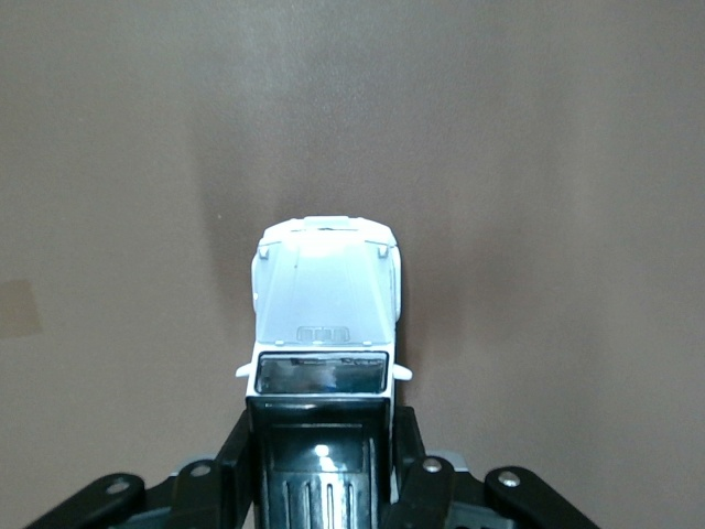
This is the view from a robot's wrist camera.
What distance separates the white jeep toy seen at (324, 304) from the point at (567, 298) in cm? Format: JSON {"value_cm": 9.6}
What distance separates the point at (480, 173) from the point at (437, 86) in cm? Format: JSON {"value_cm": 3.5}
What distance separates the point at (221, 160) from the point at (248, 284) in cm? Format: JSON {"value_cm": 4.9}
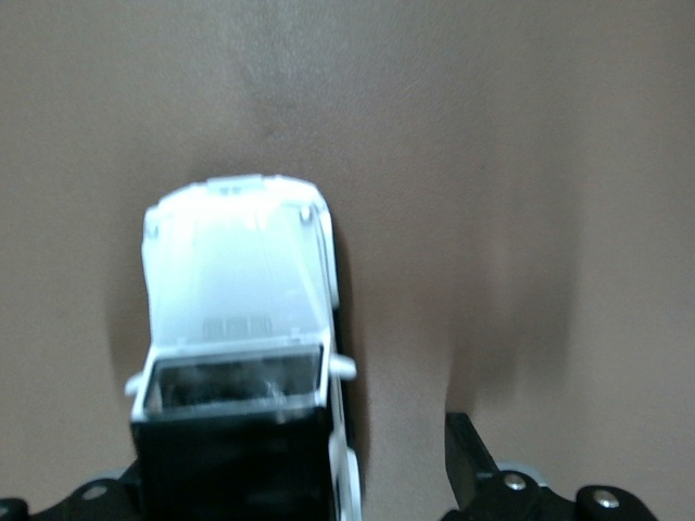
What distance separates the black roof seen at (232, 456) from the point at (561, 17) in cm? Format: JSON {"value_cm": 15.4}
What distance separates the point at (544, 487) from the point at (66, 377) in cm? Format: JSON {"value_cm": 14.8}
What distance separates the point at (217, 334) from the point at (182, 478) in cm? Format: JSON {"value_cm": 3.7}
